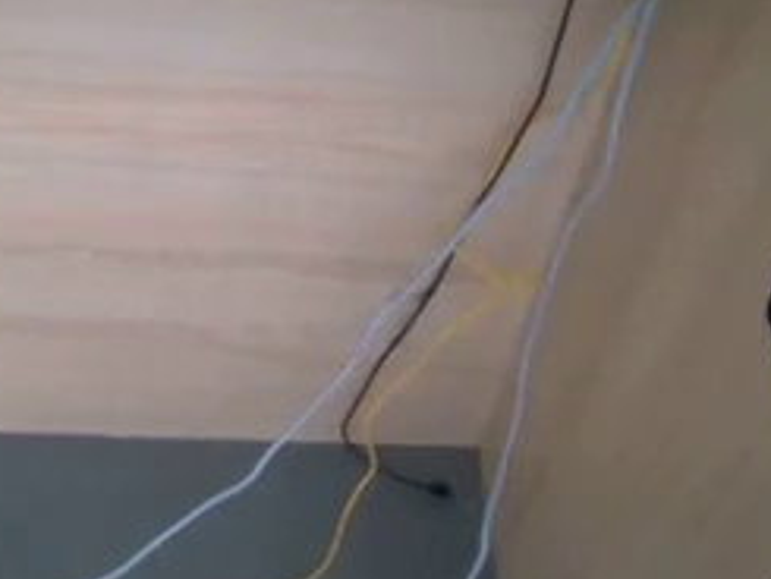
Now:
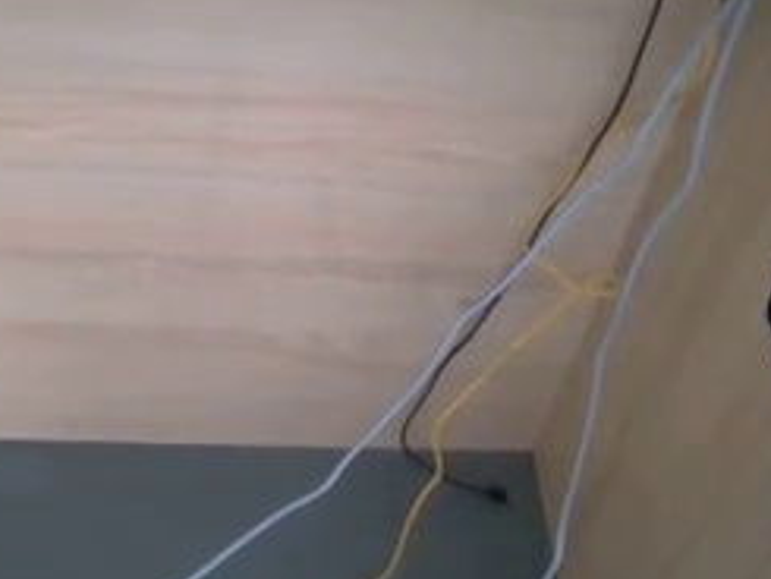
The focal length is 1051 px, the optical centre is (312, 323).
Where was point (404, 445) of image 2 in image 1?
[345, 439]
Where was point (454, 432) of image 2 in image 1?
[384, 426]
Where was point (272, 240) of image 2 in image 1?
[202, 232]
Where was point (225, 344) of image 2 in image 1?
[162, 337]
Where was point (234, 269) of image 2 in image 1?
[167, 261]
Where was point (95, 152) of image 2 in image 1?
[21, 142]
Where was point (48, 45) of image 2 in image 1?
out of view
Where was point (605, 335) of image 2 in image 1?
[538, 330]
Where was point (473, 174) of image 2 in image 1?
[400, 167]
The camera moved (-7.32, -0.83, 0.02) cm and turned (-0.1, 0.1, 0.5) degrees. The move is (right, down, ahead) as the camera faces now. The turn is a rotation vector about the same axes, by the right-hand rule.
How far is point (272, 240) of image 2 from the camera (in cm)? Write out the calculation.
In image 1: (202, 232)
Lens distortion: small
Without the rotation = (202, 232) rotated by (0.1, -0.1, -0.5) degrees = (199, 231)
Shift in x = 199 − 272 = -73 px
Pixels from centre = 199 − 312 = -113 px
Depth = (focal length × move right − pixels from centre × move ahead) ÷ shift = (1051 × (-7.32) − (-113) × 0.02) ÷ (-73) = (-7693.32 − (-2.26)) ÷ (-73) = -7691.06 ÷ (-73) = 105.4 cm
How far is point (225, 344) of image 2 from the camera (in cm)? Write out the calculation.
In image 1: (162, 337)
Lens distortion: small
Without the rotation = (162, 337) rotated by (0.1, -0.1, -0.5) degrees = (160, 336)
Shift in x = 160 − 225 = -65 px
Pixels from centre = 160 − 312 = -152 px
Depth = (focal length × move right − pixels from centre × move ahead) ÷ shift = (1051 × (-7.32) − (-152) × 0.02) ÷ (-65) = (-7693.32 − (-3.04)) ÷ (-65) = -7690.28 ÷ (-65) = 118.3 cm
